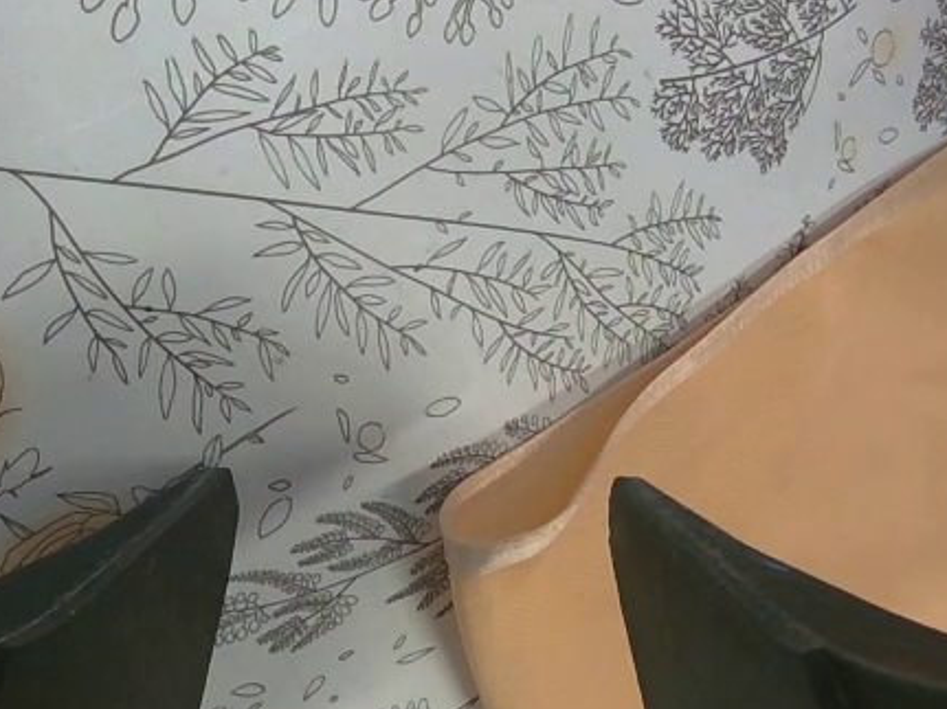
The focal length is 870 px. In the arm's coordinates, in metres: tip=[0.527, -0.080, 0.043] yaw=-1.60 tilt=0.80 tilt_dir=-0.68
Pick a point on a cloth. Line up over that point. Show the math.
Cloth: at (862, 424)
Going straight down, the gripper lands at: (362, 458)
Gap right in the picture ≈ 0.165 m
Gap up in the picture ≈ -0.020 m (measured parallel to the ground, though from here the point appears above the landing spot)
Picture right, in the arm's axes = (cos(yaw), sin(yaw)) = (cos(-1.60), sin(-1.60)) = (-0.029, -1.000)
Picture up, in the arm's axes = (-sin(yaw), cos(yaw)) = (1.000, -0.029)
Move = gap right * picture right + gap up * picture up = 0.165 * (-0.029, -1.000) + (-0.020) * (1.000, -0.029) = (-0.025, -0.164) m
Target = tip + move = (0.527, -0.080) + (-0.025, -0.164) = (0.502, -0.244) m
Length of the move = sqrt((-0.025)^2 + (-0.164)^2) = 0.166 m
Already lined up (within 0.02 m)? 0.166 >= 0.02, so no
